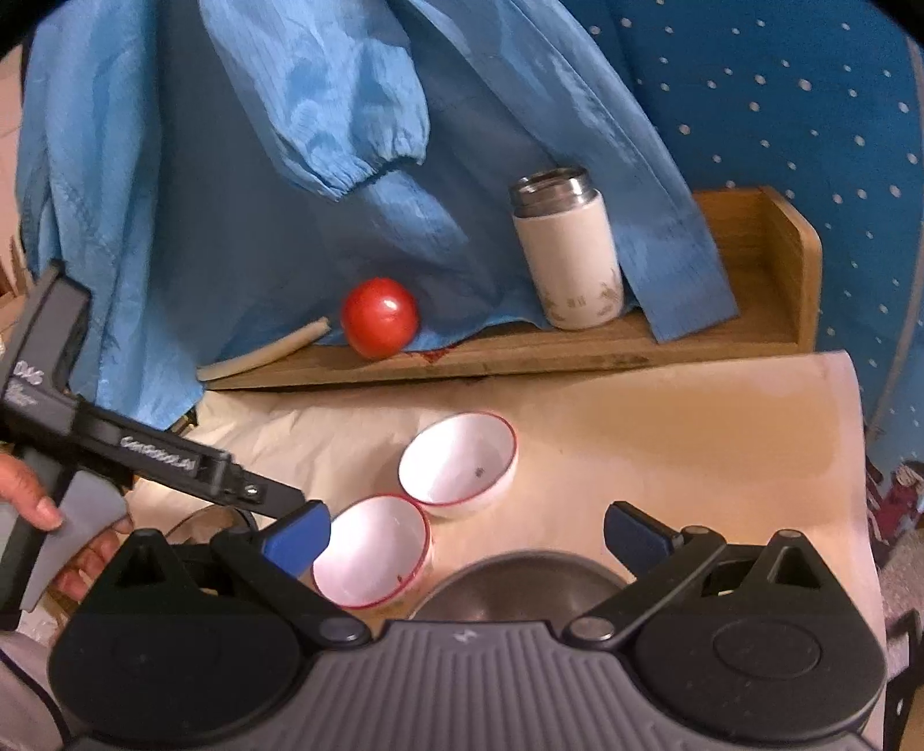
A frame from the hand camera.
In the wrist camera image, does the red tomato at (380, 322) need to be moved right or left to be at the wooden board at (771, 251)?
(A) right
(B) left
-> A
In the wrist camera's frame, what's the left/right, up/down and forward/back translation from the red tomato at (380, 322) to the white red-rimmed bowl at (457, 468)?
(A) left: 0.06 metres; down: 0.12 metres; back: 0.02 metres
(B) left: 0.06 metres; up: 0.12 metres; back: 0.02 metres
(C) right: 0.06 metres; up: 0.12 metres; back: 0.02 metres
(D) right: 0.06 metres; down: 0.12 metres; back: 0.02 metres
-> D
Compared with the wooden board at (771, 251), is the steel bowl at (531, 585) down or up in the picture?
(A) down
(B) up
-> A
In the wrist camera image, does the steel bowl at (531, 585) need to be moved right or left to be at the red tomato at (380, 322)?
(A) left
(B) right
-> A
